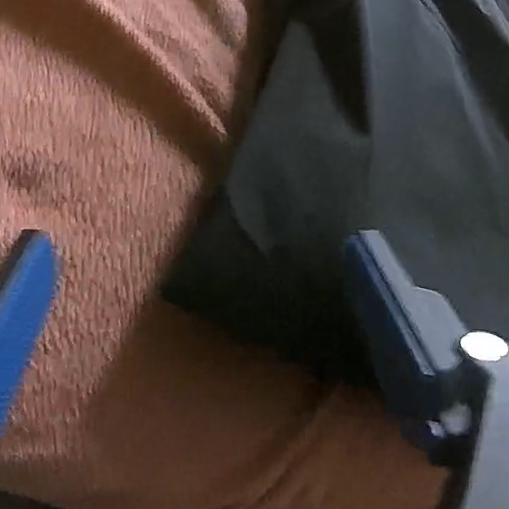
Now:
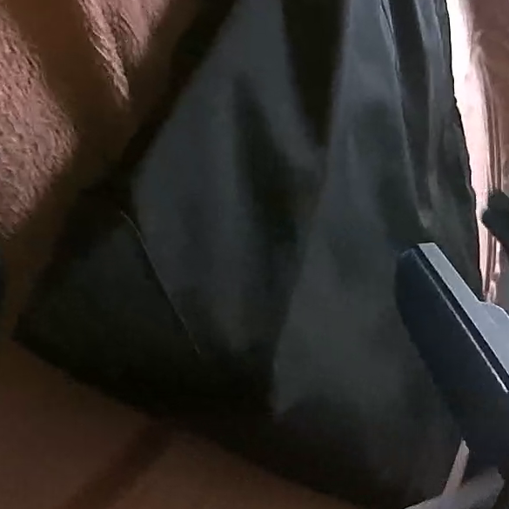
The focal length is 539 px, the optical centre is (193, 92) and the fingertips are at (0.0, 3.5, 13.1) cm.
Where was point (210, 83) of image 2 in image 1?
[268, 111]
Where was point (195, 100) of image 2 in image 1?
[258, 125]
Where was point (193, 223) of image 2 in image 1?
[271, 208]
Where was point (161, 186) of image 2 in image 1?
[244, 185]
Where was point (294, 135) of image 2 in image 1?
[342, 132]
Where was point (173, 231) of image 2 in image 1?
[257, 214]
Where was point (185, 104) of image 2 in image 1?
[252, 130]
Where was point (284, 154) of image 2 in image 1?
[335, 147]
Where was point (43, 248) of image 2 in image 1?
[183, 240]
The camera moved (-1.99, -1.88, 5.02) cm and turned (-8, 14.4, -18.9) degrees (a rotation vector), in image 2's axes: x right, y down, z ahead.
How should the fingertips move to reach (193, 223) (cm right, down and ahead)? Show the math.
Same point in image 1: (271, 208)
Lens distortion: small
Without the rotation = (271, 208) rotated by (8, -14.4, 18.9) degrees = (108, 129)
Shift in y = 129 - 223 = -94 px
Pixels from centre = 129 - 92 = 37 px
Depth = (focal length × move down - pixels from centre × move ahead) / shift = (539 × (-1.88) - 37 × 5.02) / (-94) = (-1013.32 - 185.74) / (-94) = -1199.06 / (-94) = 12.8 cm
Right of the camera = (x - centre x) × depth / focal length = (193 - 193) × 12.8 / 539 = 0.0 cm
Down from the camera = (y - centre y) × depth / focal length = (223 - 92) × 12.8 / 539 = 3.1 cm
Offset = (right, down, depth) - fingertips = (0.0, 3.1, 12.8) - (0.0, 3.5, 13.1) = (0.0, -0.4, -0.3) cm
Between the fingers? yes
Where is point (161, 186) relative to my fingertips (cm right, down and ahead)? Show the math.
Same point in image 1: (244, 185)
Lens distortion: small
Without the rotation = (244, 185) rotated by (8, -14.4, 18.9) degrees = (89, 100)
Shift in y = 100 - 186 = -86 px
Pixels from centre = 100 - 92 = 8 px
Depth = (focal length × move down - pixels from centre × move ahead) / shift = (539 × (-1.88) - 8 × 5.02) / (-86) = (-1013.32 - 40.16) / (-86) = -1053.48 / (-86) = 12.2 cm
Right of the camera = (x - centre x) × depth / focal length = (161 - 193) × 12.2 / 539 = -0.7 cm
Down from the camera = (y - centre y) × depth / focal length = (186 - 92) × 12.2 / 539 = 2.1 cm
Offset = (right, down, depth) - fingertips = (-0.7, 2.1, 12.2) - (0.0, 3.5, 13.1) = (-0.7, -1.4, -0.9) cm
Between the fingers? maybe
